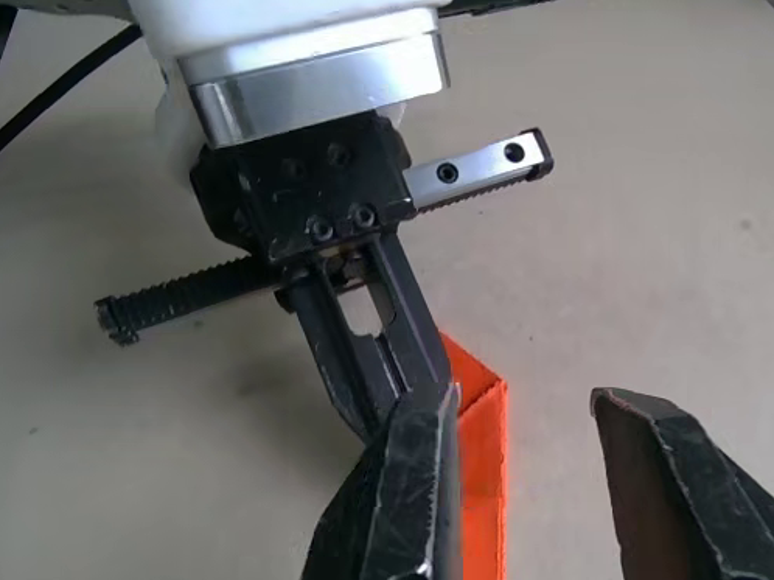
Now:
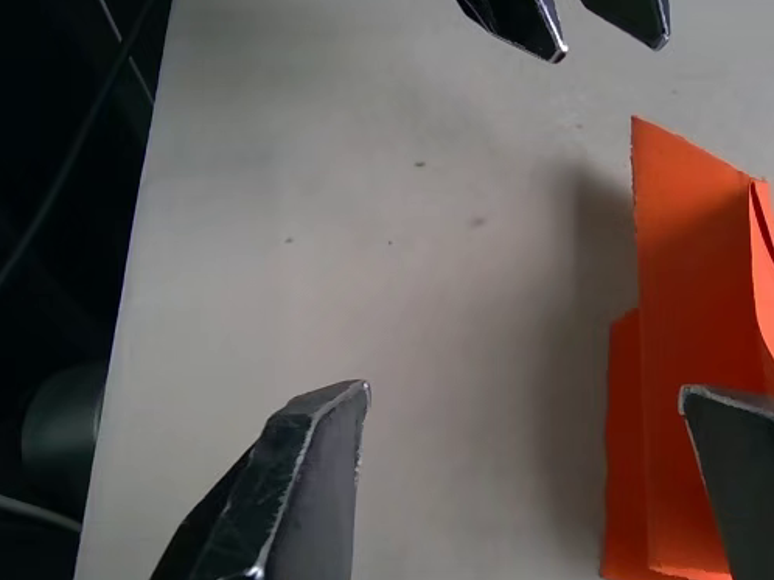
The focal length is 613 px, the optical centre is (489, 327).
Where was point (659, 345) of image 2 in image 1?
hidden
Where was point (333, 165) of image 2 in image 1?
hidden
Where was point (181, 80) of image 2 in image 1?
out of view
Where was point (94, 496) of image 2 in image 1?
out of view
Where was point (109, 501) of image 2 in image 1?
out of view
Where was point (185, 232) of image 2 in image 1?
out of view
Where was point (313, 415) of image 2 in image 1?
on the gripper
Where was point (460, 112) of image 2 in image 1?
hidden
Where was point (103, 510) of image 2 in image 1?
out of view
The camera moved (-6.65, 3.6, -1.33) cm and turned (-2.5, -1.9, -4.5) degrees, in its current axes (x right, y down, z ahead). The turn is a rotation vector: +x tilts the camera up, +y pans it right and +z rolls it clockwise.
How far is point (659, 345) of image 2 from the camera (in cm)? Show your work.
In image 1: hidden, so can't triangulate
Depth: about 15.9 cm
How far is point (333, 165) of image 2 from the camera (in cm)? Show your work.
In image 1: hidden, so can't triangulate
Depth: about 22.4 cm
